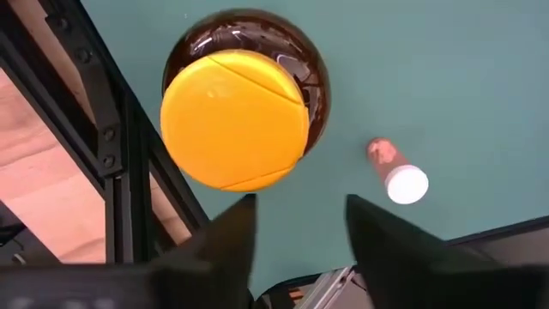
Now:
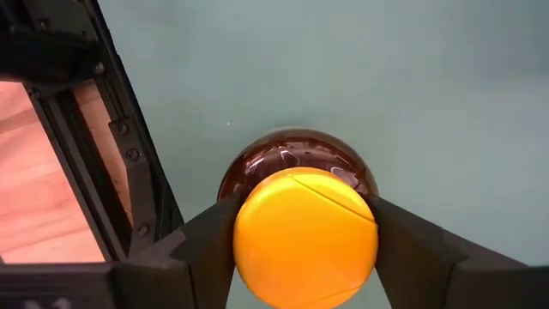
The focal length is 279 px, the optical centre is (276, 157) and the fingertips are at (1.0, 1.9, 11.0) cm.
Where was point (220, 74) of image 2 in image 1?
out of view
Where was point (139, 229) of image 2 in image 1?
[104, 133]
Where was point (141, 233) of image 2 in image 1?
[107, 136]
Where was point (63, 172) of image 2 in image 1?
[13, 85]
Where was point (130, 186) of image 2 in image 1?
[88, 93]
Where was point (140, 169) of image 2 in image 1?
[94, 72]
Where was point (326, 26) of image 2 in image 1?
out of view
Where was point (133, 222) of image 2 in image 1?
[98, 128]
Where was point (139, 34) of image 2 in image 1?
out of view
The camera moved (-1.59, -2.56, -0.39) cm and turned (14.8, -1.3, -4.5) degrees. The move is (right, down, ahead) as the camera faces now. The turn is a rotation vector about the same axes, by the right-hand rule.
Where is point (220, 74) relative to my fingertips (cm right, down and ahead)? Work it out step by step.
Same point in image 1: out of view, so can't triangulate
Depth by eye ≈ 19.4 cm
Right of the camera = (x - centre x) * depth / focal length = (220 - 276) * 19.4 / 279 = -3.9 cm
Down from the camera = (y - centre y) * depth / focal length = (74 - 157) * 19.4 / 279 = -5.8 cm
From the fingertips = (right, down, depth) - fingertips = (-3.9, -5.8, 19.4) - (1.0, 1.9, 11.0) = (-4.9, -7.7, 8.4) cm
Between the fingers? no
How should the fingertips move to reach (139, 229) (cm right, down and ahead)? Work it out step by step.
Same point in image 1: (104, 133)
Lens distortion: small
Without the rotation = (104, 133) rotated by (-14.8, 1.3, 4.5) degrees = (111, 192)
Parallax in y = 192 - 229 = -37 px
Pixels from centre = 192 - 157 = 35 px
Depth = (focal length * move down - pixels from centre * move ahead) / parallax = (279 * (-2.56) - 35 * (-0.39)) / (-37) = (-714.24 - (-13.65)) / (-37) = -700.59 / (-37) = 18.9 cm
Right of the camera ≈ -9.4 cm
Down from the camera ≈ 5.0 cm
From the fingertips = (right, down, depth) - fingertips = (-9.4, 5.0, 18.9) - (1.0, 1.9, 11.0) = (-10.4, 3.1, 7.9) cm
Between the fingers? no
